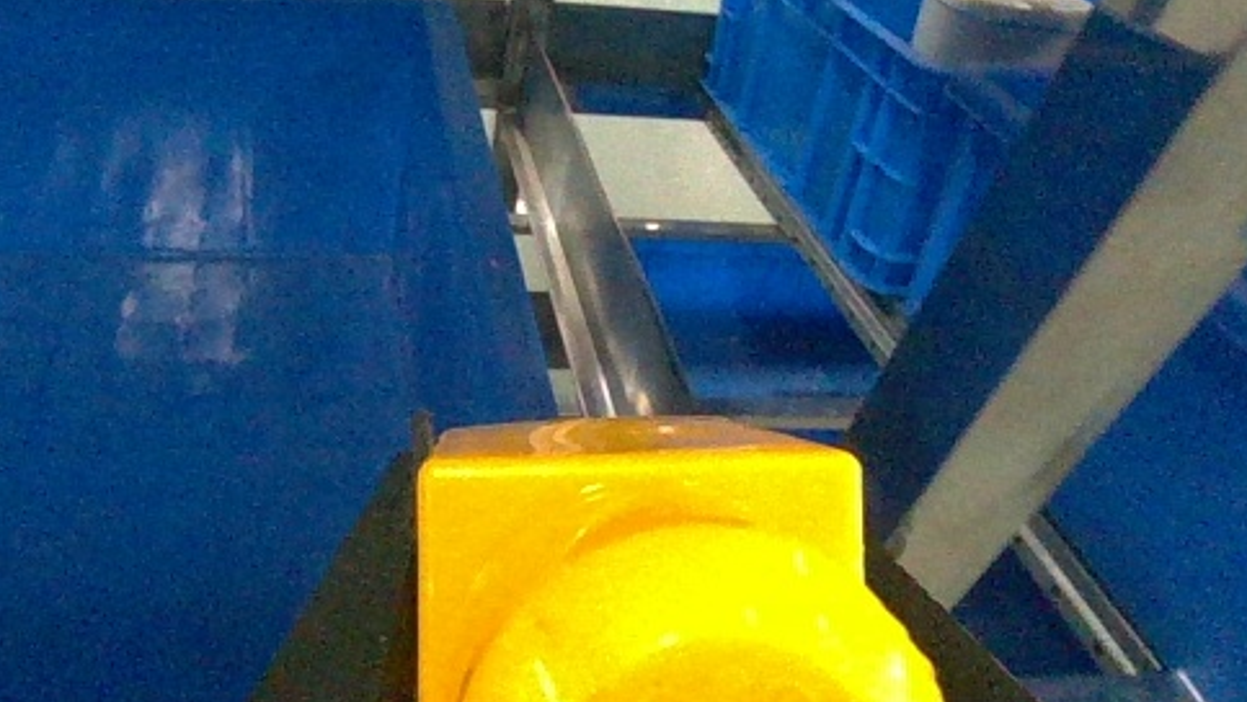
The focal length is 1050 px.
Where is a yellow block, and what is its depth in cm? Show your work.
Pixel: (654, 638)
Opposite edges: (419, 637), (910, 637)
Span in pixels = 910 - 419 = 491 px
Physical span ≈ 3.1 cm
Depth = focal length × physical span / span in pixels = 1050 × 3.1 / 491 = 6.6 cm
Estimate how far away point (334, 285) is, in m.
0.63
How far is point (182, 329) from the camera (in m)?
0.58
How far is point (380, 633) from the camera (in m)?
0.07
